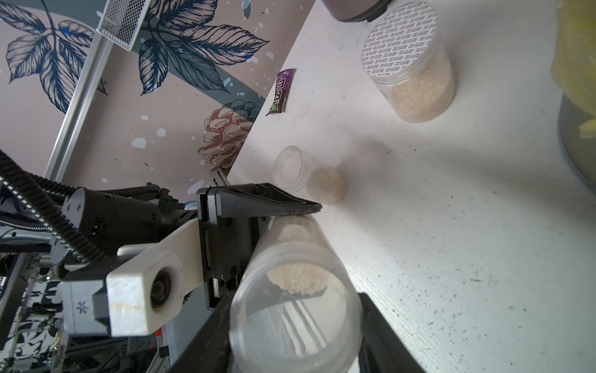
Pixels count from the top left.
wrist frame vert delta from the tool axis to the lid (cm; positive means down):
-11.7
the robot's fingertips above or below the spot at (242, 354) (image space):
above
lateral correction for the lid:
right
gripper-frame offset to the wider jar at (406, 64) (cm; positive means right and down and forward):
(11.5, -9.5, 19.0)
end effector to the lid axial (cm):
21.5
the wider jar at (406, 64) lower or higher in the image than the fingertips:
higher
